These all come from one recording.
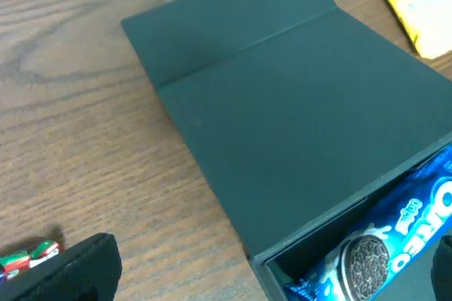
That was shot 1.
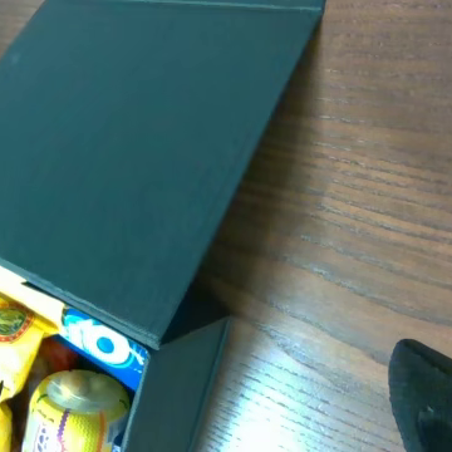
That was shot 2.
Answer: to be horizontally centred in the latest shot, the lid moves right.
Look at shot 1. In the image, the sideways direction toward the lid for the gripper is right.
